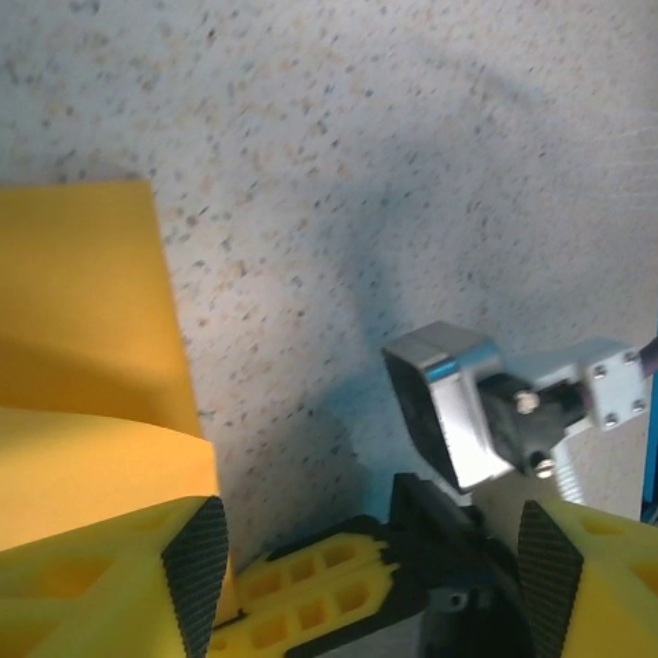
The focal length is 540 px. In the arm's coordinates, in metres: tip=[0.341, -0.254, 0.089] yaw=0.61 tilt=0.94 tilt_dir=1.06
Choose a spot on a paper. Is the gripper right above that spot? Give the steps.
Paper: at (50, 302)
Going straight down, the gripper lands at: (157, 438)
Gap right in the picture ≈ -0.024 m
Gap up in the picture ≈ 0.037 m
Picture right, in the arm's axes = (cos(yaw), sin(yaw)) = (cos(0.61), sin(0.61)) = (0.820, 0.573)
Picture up, in the arm's axes = (-sin(yaw), cos(yaw)) = (-0.573, 0.820)
Move = gap right * picture right + gap up * picture up = -0.024 * (0.820, 0.573) + 0.037 * (-0.573, 0.820) = (-0.041, 0.017) m
Goal = tip + move = (0.341, -0.254) + (-0.041, 0.017) = (0.300, -0.237) m
Distance to move = sqrt((-0.041)^2 + 0.017^2) = 0.044 m
Lined up (within 0.02 m)? 0.044 >= 0.02, so no
